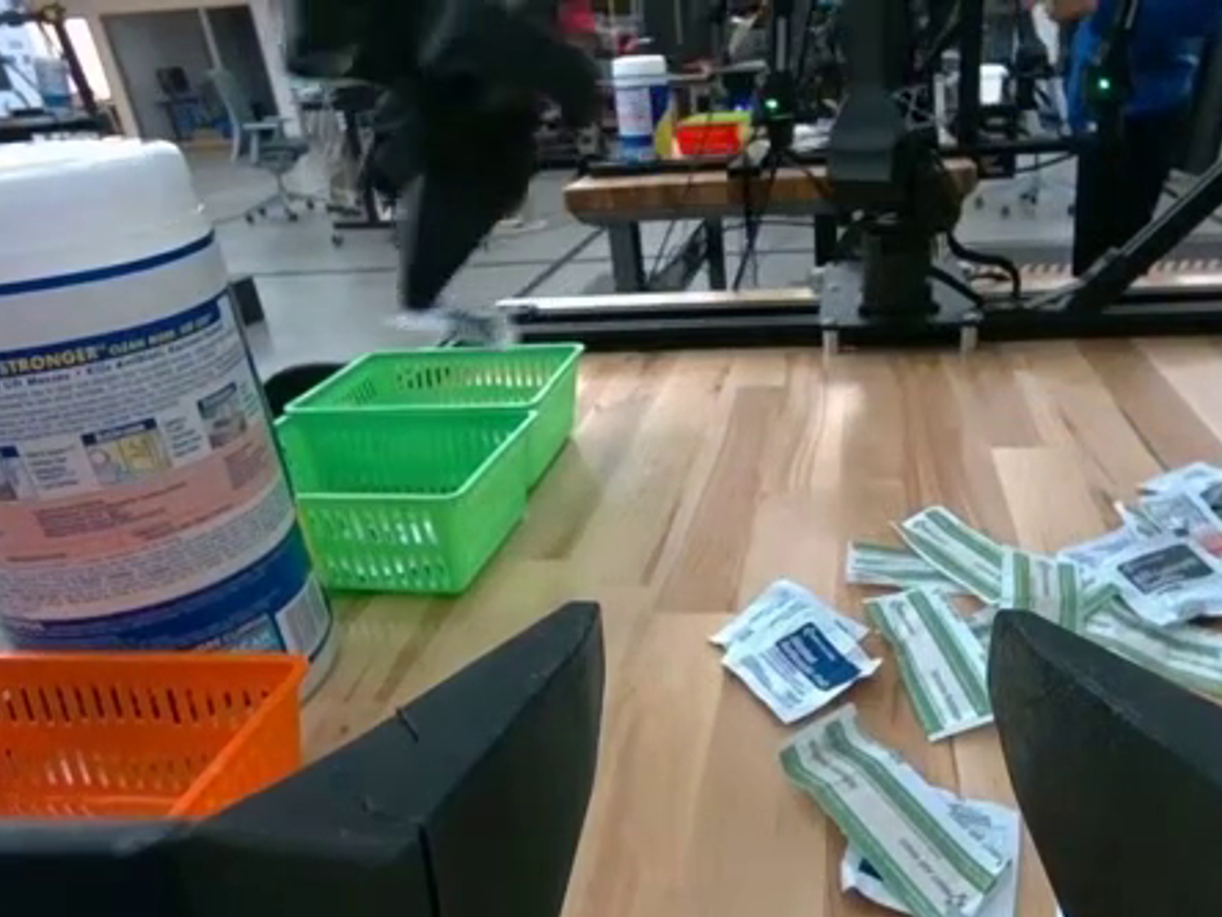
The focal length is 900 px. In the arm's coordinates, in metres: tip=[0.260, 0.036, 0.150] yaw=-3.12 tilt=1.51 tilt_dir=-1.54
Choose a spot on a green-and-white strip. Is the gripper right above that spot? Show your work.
Green-and-white strip: pixel (857, 780)
Going straight down, the gripper lands: below the picture
Error right in the picture: about 0.020 m
Error up in the picture: about 0.152 m
Picture right, in the arm's axes = (cos(yaw), sin(yaw)) = (cos(-3.12), sin(-3.12)) = (-1.000, -0.022)
Picture up, in the arm's axes = (-sin(yaw), cos(yaw)) = (0.022, -1.000)
Move = error right * picture right + error up * picture up = 0.020 * (-1.000, -0.022) + 0.152 * (0.022, -1.000) = (-0.017, -0.152) m
Goal = tip + move = (0.260, 0.036) + (-0.017, -0.152) = (0.243, -0.116) m
Length of the move = sqrt((-0.017)^2 + (-0.152)^2) = 0.153 m
Lined up (within 0.02 m)? 0.153 >= 0.02, so no
